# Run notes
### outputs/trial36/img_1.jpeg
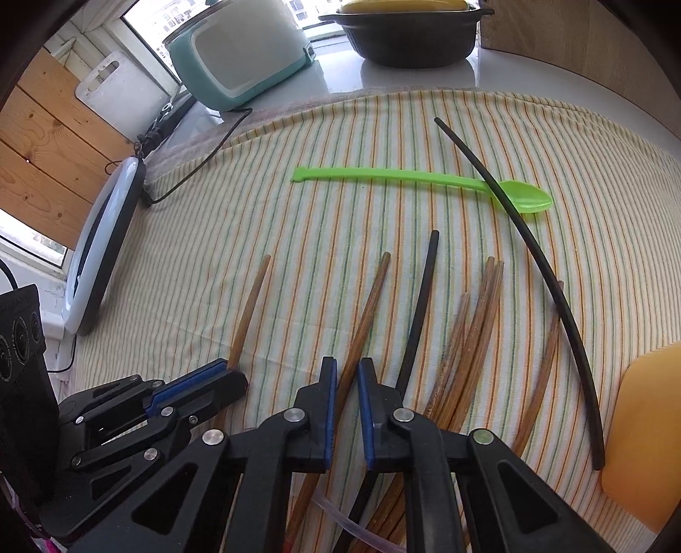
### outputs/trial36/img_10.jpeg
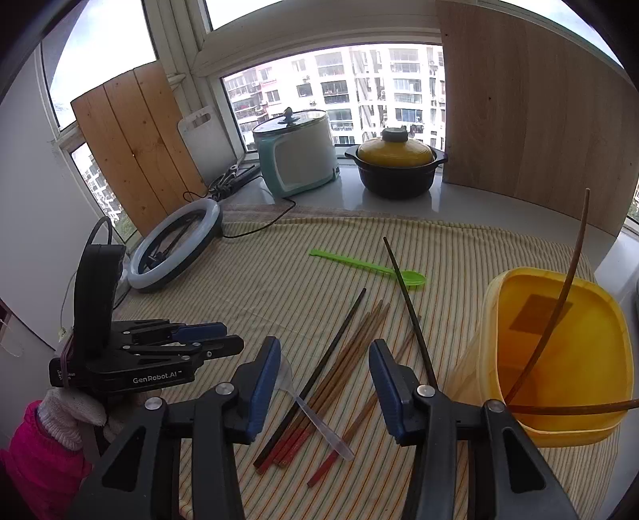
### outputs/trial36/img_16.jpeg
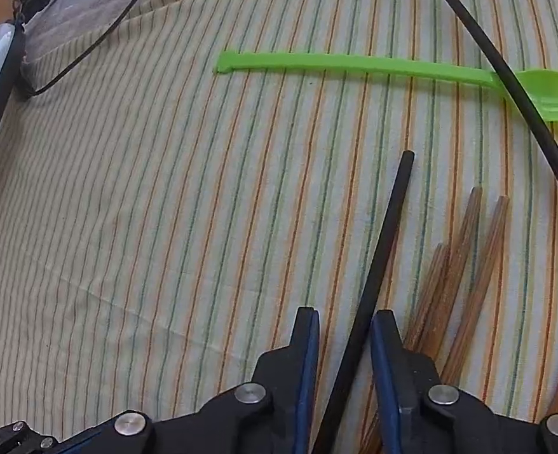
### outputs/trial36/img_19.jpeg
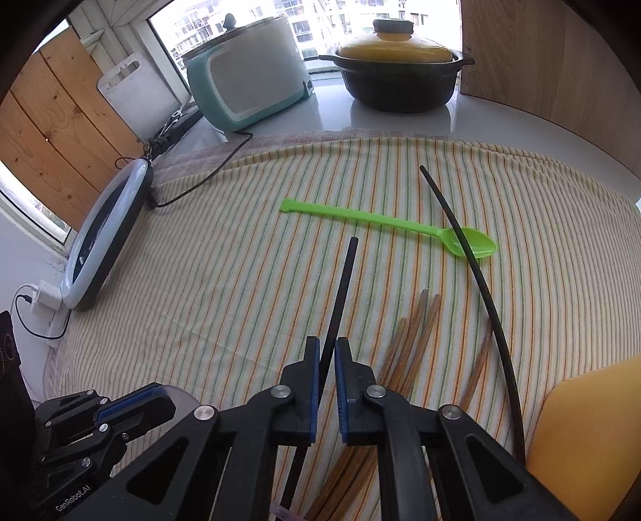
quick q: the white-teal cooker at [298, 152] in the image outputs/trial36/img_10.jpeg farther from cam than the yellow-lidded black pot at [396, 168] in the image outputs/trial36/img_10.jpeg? Yes.
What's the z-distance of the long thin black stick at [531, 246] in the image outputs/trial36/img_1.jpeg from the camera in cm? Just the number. 10.8
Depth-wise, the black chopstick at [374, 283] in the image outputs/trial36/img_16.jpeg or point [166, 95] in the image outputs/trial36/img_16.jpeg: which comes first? black chopstick at [374, 283] in the image outputs/trial36/img_16.jpeg
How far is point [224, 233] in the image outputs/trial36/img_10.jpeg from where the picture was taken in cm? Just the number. 45.8
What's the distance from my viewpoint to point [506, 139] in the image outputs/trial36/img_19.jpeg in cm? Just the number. 19.8
